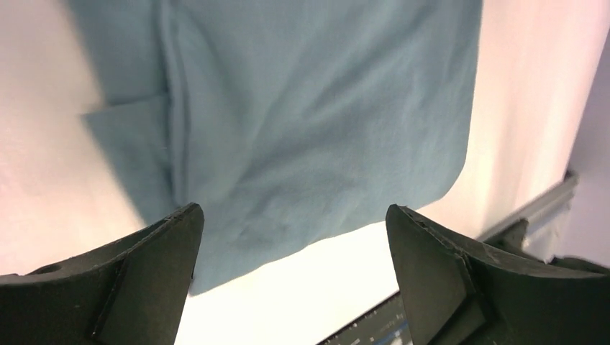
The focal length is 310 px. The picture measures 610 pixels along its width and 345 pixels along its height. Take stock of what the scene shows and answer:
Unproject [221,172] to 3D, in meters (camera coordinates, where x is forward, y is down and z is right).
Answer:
(0.198, 0.000, -0.053)

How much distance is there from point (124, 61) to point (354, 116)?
148 millimetres

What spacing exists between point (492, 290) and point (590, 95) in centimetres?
67.2

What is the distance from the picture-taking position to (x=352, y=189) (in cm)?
24.9

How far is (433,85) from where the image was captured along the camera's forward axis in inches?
9.73

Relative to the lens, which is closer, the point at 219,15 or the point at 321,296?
the point at 219,15

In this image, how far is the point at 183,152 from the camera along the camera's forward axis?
0.587ft

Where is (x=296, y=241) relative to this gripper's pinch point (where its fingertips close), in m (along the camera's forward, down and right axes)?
(0.091, 0.034, -0.003)

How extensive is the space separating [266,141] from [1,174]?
5.30 inches

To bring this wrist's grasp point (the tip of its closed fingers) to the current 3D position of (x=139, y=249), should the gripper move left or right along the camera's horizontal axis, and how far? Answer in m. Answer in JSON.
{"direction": "left", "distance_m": 0.044}

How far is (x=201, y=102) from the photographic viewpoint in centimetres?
17.7

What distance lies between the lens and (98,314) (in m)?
0.069

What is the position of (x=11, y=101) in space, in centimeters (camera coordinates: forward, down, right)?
(13.8, -3.2, -13.2)

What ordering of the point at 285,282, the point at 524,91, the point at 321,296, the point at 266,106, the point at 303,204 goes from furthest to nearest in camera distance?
1. the point at 524,91
2. the point at 321,296
3. the point at 285,282
4. the point at 303,204
5. the point at 266,106

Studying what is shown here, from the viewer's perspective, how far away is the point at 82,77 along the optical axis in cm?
14.9

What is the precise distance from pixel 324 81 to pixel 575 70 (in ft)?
1.525

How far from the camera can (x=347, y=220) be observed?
0.858ft

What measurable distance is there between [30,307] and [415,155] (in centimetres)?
26.0

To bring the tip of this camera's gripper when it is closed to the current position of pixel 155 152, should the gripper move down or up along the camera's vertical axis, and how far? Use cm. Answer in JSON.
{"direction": "up", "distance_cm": 3.0}

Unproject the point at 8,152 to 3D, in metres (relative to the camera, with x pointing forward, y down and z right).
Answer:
(0.143, -0.010, -0.138)

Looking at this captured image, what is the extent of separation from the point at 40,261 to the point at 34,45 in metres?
0.110

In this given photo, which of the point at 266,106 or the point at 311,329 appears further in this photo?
the point at 311,329

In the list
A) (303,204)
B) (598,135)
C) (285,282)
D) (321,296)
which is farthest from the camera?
(598,135)

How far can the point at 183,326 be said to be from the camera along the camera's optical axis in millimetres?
228

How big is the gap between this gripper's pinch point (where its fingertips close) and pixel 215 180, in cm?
7.3

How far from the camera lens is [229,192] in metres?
0.203

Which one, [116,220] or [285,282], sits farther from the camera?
[285,282]
